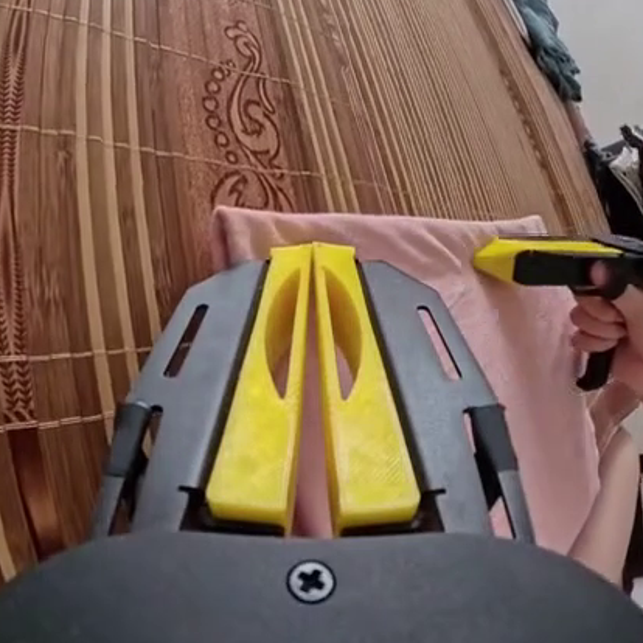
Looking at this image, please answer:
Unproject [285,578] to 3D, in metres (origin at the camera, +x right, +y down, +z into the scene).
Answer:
(-0.004, 0.033, 0.052)

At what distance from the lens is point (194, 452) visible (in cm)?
7.3

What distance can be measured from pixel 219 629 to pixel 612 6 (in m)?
3.948

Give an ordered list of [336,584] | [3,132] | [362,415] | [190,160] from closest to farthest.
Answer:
[336,584], [362,415], [3,132], [190,160]

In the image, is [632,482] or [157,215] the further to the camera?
[632,482]

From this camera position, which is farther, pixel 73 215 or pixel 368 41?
pixel 368 41

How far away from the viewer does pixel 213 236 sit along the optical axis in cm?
21.4

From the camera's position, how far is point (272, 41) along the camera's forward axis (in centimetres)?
27.5

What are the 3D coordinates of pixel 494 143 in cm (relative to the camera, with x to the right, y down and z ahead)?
(24.0, -23.6, 53.8)

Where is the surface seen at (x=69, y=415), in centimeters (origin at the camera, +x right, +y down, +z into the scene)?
(-9.7, 3.9, 15.3)

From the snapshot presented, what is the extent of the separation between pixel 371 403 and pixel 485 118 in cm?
58.5

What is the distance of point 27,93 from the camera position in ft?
0.504

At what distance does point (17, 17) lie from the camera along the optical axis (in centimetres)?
15.0

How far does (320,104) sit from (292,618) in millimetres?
319

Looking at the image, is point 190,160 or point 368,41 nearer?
point 190,160

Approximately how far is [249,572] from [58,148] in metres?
0.188

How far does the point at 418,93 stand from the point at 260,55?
221 millimetres

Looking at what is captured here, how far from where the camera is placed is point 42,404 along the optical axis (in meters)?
0.147

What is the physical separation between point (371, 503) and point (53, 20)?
0.250 metres

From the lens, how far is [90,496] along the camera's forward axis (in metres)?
0.154

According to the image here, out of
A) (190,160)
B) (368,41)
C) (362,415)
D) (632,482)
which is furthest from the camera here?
(632,482)

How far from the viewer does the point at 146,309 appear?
0.608 ft

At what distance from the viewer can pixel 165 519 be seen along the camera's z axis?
2.50 inches
